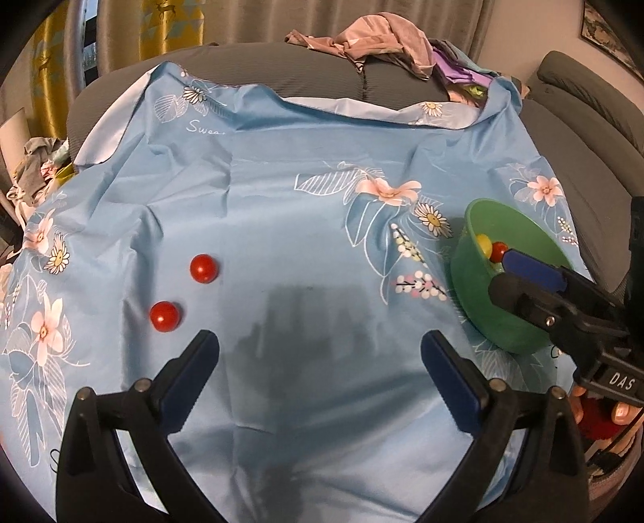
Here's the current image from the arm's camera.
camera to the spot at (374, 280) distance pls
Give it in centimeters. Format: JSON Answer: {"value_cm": 25.0}
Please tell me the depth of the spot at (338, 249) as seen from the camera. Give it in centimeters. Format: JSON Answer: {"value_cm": 27.1}
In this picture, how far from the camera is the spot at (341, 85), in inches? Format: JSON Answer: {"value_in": 18.7}
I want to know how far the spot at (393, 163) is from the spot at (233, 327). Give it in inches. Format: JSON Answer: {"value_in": 14.9}
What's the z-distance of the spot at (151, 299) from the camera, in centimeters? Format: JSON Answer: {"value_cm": 19.6}
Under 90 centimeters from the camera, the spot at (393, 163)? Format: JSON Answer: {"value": true}
